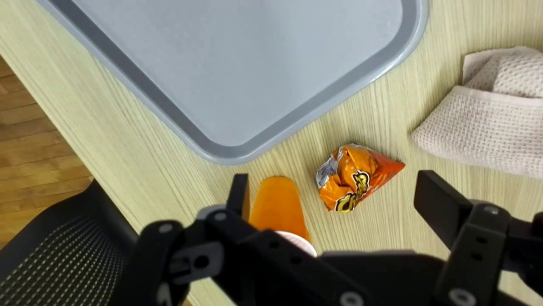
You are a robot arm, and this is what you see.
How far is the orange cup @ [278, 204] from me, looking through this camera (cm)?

36.7 centimetres.

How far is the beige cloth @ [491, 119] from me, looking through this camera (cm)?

30.5 centimetres.

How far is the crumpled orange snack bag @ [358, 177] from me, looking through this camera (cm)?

35.8 centimetres.

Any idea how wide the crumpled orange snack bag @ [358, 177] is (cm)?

Looks like 8.7 centimetres.

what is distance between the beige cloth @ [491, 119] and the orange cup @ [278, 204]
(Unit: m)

~0.238 metres

